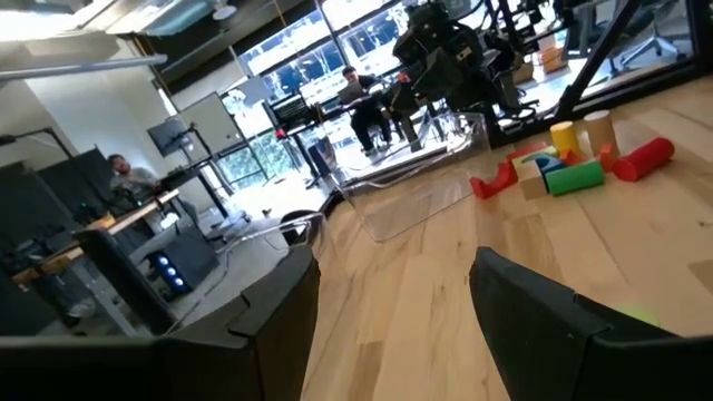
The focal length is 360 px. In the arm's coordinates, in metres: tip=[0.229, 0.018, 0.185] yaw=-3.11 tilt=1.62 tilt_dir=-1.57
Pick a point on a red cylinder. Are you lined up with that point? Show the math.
Red cylinder: pixel (652, 155)
Where the gripper would land, going straight down: below the picture
Offset right in the picture ≈ 0.280 m
Offset up in the picture ≈ 0.291 m
Picture right, in the arm's axes = (cos(yaw), sin(yaw)) = (cos(-3.11), sin(-3.11)) = (-1.000, -0.032)
Picture up, in the arm's axes = (-sin(yaw), cos(yaw)) = (0.032, -1.000)
Move = offset right × picture right + offset up × picture up = 0.280 × (-1.000, -0.032) + 0.291 × (0.032, -1.000) = (-0.271, -0.300) m
Target = tip + move = (0.229, 0.018) + (-0.271, -0.300) = (-0.042, -0.282) m
Length of the move = √((-0.271)² + (-0.300)²) = 0.404 m
Lined up (within 0.02 m)? 0.404 ≥ 0.02, so no
